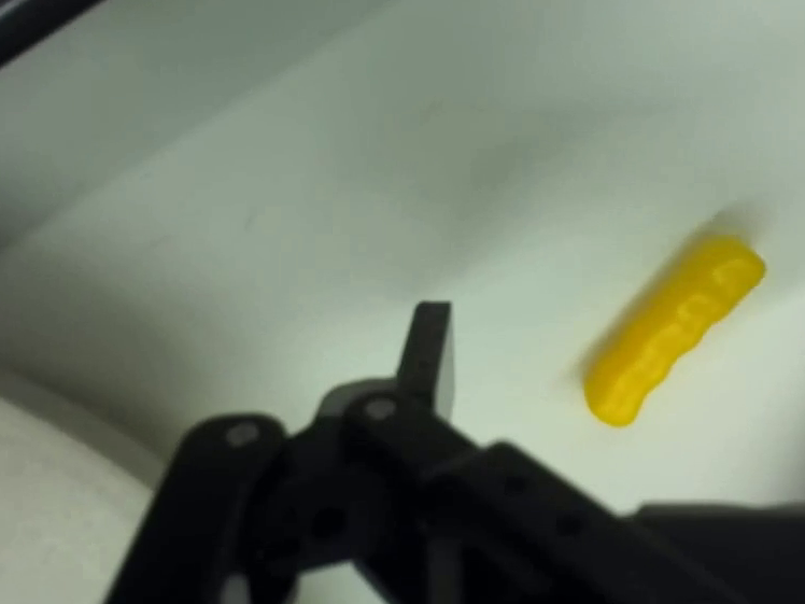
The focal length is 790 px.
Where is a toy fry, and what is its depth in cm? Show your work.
Location: (673, 332)
Endpoints: (591, 410), (742, 243)
Apparent size = sqrt((742 - 591)**2 + (410 - 243)**2) = 225 px
Actual size ~ 5.3 cm
Distance from the camera = focal length * actual size / apparent size = 790 * 5.3 / 225 = 18.6 cm
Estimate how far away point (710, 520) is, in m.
0.095
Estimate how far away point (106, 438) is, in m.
0.167
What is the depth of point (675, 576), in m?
0.075
